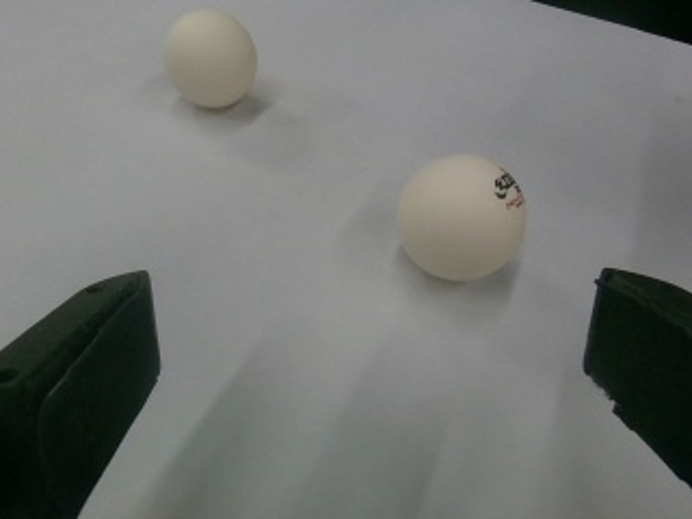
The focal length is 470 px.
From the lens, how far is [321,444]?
0.119 m

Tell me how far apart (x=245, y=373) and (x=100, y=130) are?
0.130 m

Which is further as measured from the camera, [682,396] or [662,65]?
[662,65]

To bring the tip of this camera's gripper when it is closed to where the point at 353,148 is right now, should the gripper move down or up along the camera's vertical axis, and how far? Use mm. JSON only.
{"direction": "up", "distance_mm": 55}

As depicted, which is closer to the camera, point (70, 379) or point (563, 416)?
point (70, 379)

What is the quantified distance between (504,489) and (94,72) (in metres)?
0.242

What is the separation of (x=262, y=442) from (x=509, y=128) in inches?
7.27

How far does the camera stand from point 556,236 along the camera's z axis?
18.2 centimetres

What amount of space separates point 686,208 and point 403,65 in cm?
15.1

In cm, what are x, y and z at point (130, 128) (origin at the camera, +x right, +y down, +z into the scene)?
(-9.2, -5.6, 19.4)

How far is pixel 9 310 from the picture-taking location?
131 mm

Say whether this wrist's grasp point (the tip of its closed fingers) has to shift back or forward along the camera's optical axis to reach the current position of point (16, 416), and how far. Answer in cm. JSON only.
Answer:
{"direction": "back", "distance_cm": 6.3}

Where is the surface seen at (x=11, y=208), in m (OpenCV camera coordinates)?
(-0.117, -0.018, 0.157)

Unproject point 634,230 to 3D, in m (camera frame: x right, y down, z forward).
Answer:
(0.114, -0.012, 0.190)

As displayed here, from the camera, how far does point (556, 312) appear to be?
0.517 feet

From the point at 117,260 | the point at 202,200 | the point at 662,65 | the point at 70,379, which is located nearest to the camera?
the point at 70,379

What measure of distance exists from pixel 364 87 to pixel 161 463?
194 millimetres

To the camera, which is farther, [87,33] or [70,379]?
[87,33]

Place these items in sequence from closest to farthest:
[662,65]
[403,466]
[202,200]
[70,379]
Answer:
[70,379]
[403,466]
[202,200]
[662,65]

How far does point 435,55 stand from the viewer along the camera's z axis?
10.63 inches

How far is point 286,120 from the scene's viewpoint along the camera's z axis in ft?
0.694

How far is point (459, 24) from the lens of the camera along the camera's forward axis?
0.992 ft

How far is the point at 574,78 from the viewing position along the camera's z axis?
27.0 cm

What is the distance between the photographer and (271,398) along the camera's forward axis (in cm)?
12.5

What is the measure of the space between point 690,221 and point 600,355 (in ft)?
0.508

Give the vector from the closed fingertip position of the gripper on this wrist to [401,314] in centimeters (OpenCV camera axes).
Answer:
(1.2, 1.1, 3.6)

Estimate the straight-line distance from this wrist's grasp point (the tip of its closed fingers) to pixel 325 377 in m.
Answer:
0.034
